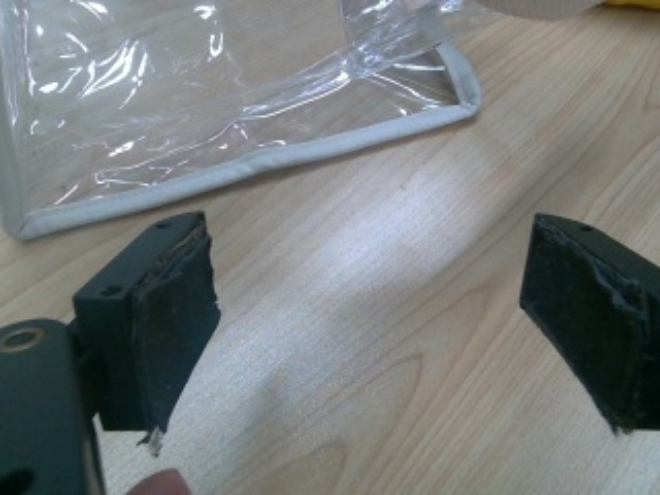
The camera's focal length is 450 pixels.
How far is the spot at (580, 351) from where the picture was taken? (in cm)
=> About 8.9 centimetres
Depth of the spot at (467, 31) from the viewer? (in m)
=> About 0.241 metres
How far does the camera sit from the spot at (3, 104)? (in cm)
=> About 13.4 centimetres
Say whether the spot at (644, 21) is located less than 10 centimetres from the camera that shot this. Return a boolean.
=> False
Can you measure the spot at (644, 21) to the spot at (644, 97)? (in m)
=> About 0.067 metres
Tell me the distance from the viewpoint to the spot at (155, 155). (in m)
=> About 0.194 metres
